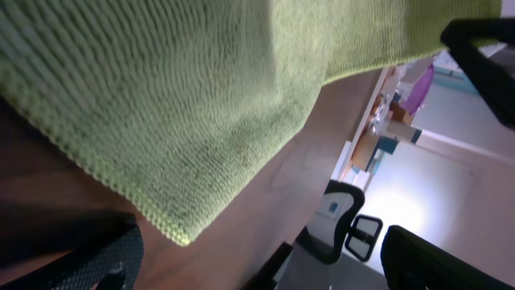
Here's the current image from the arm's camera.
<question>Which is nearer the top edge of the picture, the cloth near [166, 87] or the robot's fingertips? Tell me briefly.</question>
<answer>The cloth near [166, 87] is closer to the top edge than the robot's fingertips.</answer>
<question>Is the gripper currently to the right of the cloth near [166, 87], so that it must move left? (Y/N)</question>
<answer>Y</answer>
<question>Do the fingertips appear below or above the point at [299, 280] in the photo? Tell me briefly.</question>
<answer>In the photo, the fingertips are above the point at [299, 280].</answer>
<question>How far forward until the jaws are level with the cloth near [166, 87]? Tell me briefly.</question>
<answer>The approach depth from the fingertips to the cloth near [166, 87] is about 1.2 cm.</answer>
